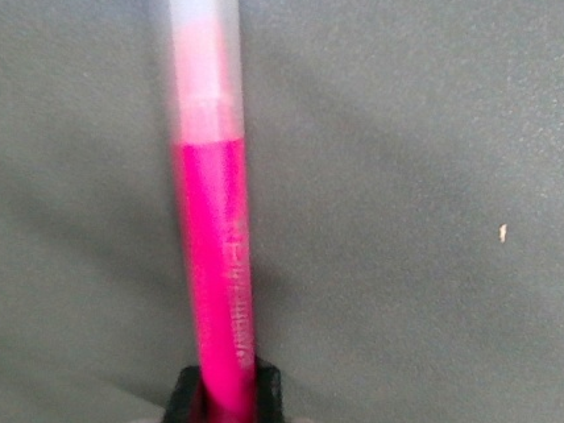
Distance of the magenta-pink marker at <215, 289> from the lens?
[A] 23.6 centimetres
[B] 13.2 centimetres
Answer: [B] 13.2 centimetres
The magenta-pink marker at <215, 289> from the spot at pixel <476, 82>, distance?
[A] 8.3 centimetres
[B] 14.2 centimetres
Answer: [A] 8.3 centimetres
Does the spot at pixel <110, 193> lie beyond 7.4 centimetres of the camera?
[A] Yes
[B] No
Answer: [A] Yes
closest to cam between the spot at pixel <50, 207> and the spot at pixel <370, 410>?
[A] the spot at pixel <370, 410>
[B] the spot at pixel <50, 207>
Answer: [B] the spot at pixel <50, 207>
